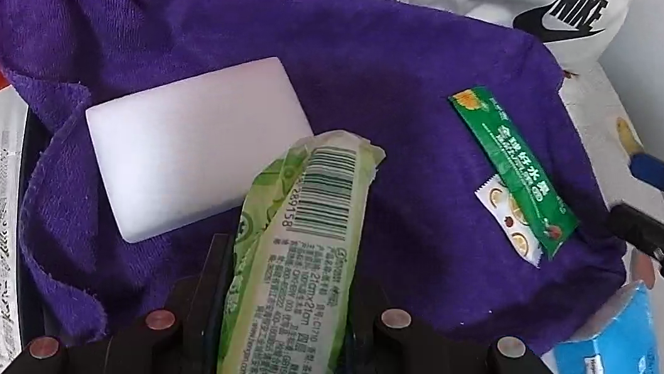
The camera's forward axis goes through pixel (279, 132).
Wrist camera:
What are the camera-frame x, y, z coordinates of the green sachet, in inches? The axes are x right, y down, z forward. 6.0, 0.6, 8.5
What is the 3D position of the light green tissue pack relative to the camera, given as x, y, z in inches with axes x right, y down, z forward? 0.2, 1.1, 3.3
